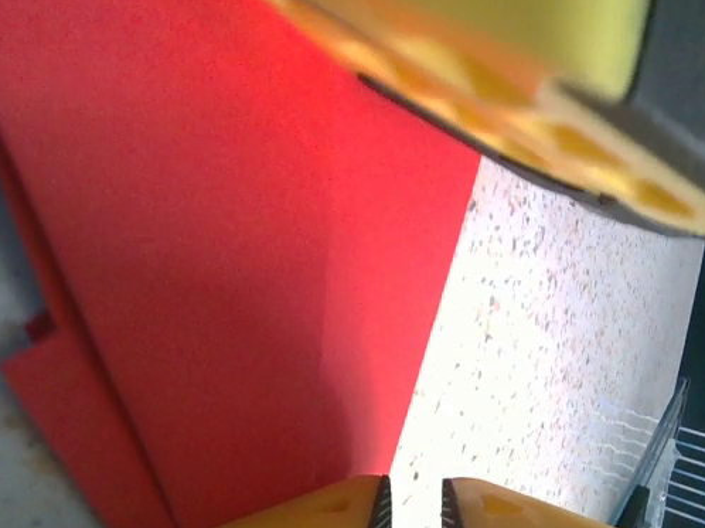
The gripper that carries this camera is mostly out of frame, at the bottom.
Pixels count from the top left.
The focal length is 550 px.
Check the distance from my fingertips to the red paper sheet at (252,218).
55 mm
